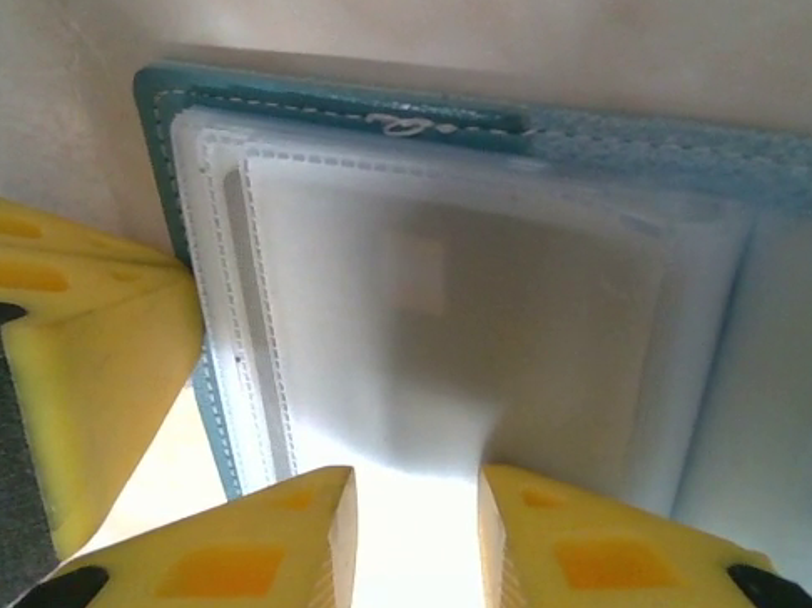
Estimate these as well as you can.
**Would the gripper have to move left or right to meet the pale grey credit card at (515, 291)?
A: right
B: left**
A

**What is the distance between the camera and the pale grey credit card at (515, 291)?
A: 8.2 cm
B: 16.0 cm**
A

